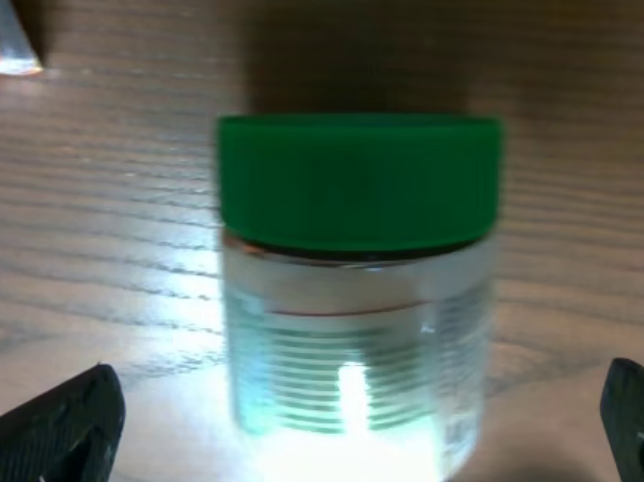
[request] How far away from the viewer does point column 313, row 339 sit (inches)?
[reply] Approx. 4.2 in
[request] What is the depth value of point column 442, row 41 (inches)?
[reply] Approx. 5.3 in
[request] Between point column 247, row 90 and point column 584, row 204, how far is it (inches)?
[reply] Approx. 4.4 in
[request] How far does point column 313, row 339 sit from point column 163, row 317 (inches)?
[reply] Approx. 3.0 in
[request] Checking: how far is point column 163, row 317 from my camera right now (inches)?
[reply] Approx. 6.5 in
[request] What distance separates point column 59, row 265 from point column 138, row 141 (inches)?
[reply] Approx. 2.0 in
[request] Give me the depth of point column 247, row 90. Answer in inches.
[reply] Approx. 5.6 in
